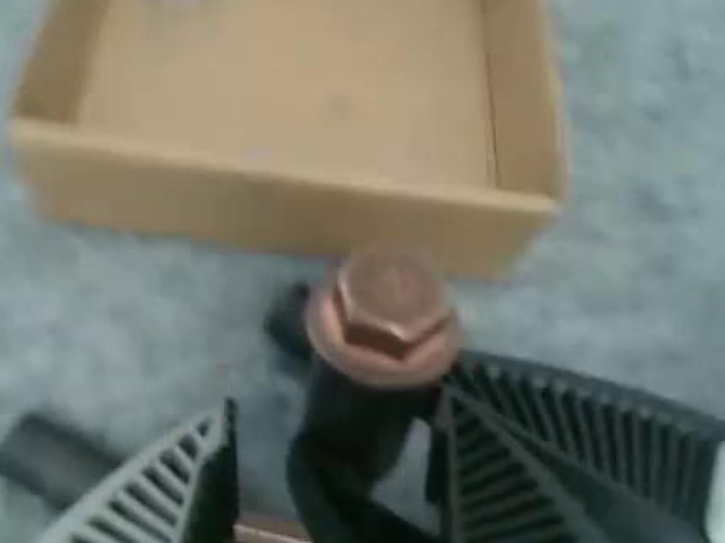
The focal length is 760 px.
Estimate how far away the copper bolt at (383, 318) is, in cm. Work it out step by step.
Actual size: about 2.2 cm
Edges: (308, 318), (455, 318)
Size in pixels = 455 - 308 = 147 px
Depth = focal length * actual size / size in pixels = 760 * 2.2 / 147 = 11.4 cm
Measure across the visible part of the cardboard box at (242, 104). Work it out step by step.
Actual size: about 14.8 cm
Edges: (15, 104), (558, 104)
Size in pixels = 558 - 15 = 543 px
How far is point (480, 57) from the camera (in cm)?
27.2
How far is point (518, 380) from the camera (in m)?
0.143
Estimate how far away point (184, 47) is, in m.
0.249
